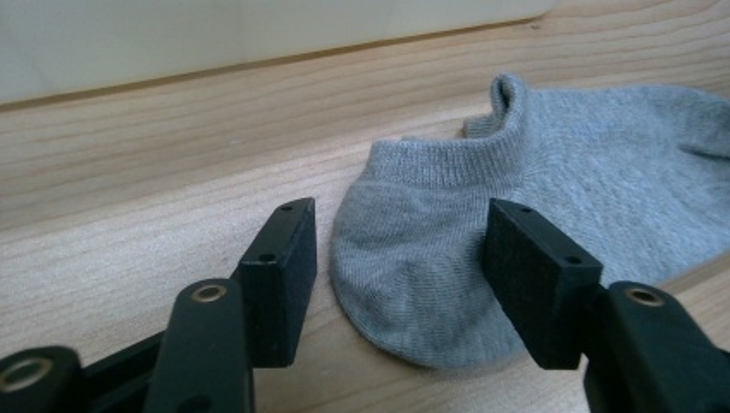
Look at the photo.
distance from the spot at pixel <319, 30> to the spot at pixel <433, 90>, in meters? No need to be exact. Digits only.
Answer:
0.05
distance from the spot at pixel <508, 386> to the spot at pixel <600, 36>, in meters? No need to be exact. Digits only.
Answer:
0.19
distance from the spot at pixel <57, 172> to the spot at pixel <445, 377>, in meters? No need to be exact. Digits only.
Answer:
0.12
